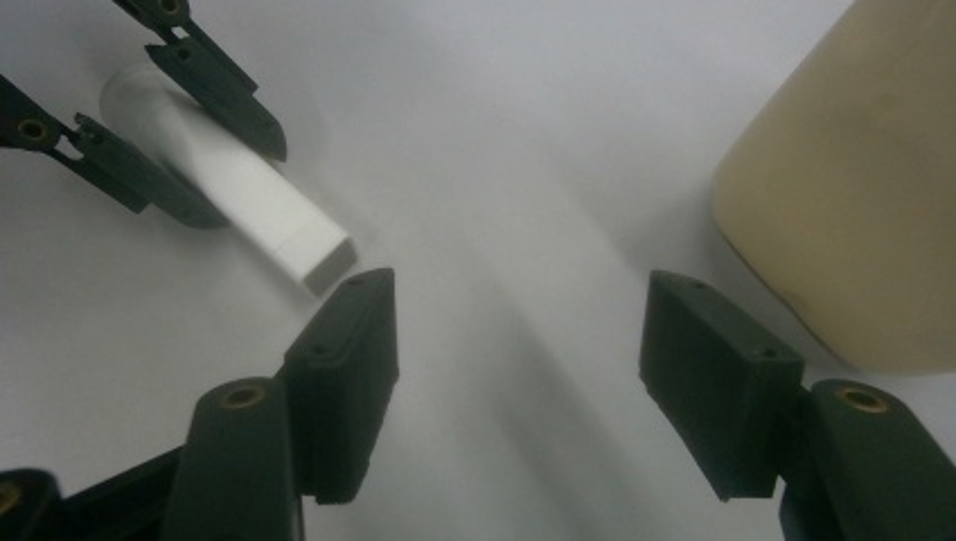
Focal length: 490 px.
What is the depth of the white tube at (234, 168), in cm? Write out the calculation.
Physical span ≈ 1.8 cm
Opposite edges: (210, 197), (251, 148)
Span in the image = √((251 − 210)² + (197 − 148)²) = 64 px
Distance from the camera = focal length × physical span ÷ span in the image = 490 × 1.8 ÷ 64 = 13.8 cm
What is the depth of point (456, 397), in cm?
14.2
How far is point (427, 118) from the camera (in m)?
0.179
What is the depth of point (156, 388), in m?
0.139
